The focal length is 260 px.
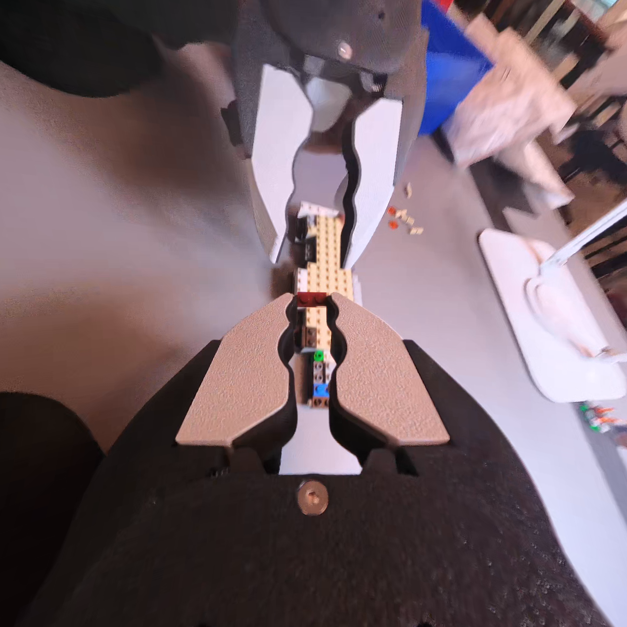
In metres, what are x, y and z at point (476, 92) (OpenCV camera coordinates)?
(0.242, -0.328, 0.390)

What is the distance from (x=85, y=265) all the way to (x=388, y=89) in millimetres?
214

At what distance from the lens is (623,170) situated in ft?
5.84

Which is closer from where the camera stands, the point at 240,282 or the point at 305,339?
the point at 305,339

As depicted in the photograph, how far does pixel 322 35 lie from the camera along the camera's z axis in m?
0.12

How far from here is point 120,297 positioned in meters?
0.18

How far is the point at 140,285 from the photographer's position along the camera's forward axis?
184 mm

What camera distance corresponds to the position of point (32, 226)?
6.91 inches

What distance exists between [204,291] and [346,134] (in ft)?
0.46

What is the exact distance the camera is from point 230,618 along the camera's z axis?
1.46 inches

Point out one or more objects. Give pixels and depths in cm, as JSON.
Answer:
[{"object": "small dark-red brick", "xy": [311, 299], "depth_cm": 14.1}]

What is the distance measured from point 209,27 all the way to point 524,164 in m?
0.47

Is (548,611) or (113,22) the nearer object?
(548,611)

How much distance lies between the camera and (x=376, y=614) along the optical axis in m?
0.04

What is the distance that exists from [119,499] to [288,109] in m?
0.16

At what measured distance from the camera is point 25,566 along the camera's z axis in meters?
0.11

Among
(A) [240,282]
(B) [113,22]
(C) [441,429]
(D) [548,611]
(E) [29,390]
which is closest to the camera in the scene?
(D) [548,611]

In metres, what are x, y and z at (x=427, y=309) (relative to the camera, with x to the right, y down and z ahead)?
(0.117, -0.004, 0.270)
